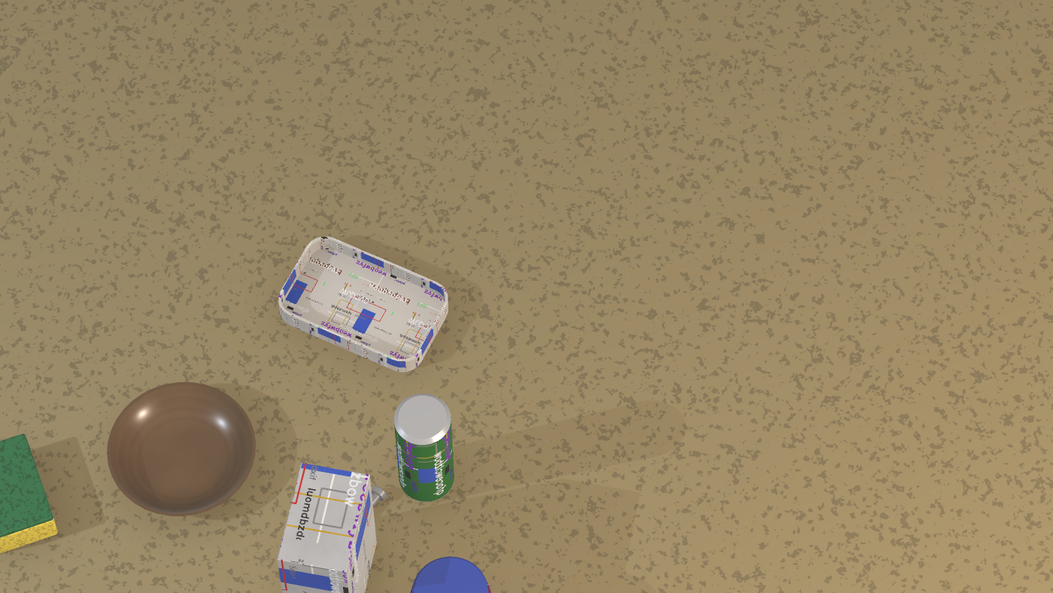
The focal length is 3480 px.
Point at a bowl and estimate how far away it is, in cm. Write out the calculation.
Pixel: (181, 448)
Opposite edges: (107, 449), (255, 449)
Apparent span = 255 - 107 = 148 px
True span ~ 14.1 cm
Depth = focal length * true span / apparent span = 3480 * 14.1 / 148 = 331.5 cm
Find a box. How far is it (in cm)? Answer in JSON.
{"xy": [328, 533], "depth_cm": 314.5}
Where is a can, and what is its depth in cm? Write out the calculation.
Pixel: (424, 447)
Opposite edges: (396, 449), (452, 446)
Apparent span = sqrt((452 - 396)**2 + (449 - 446)**2) = 56 px
True span ~ 5.2 cm
Depth = focal length * true span / apparent span = 3480 * 5.2 / 56 = 323.1 cm
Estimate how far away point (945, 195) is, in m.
3.48
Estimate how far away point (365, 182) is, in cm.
349.3
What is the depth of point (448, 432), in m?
3.22
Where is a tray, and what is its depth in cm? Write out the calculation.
Pixel: (363, 304)
Opposite edges: (291, 272), (436, 335)
Apparent span = sqrt((436 - 291)**2 + (335 - 272)**2) = 158 px
True span ~ 16.4 cm
Depth = focal length * true span / apparent span = 3480 * 16.4 / 158 = 361.2 cm
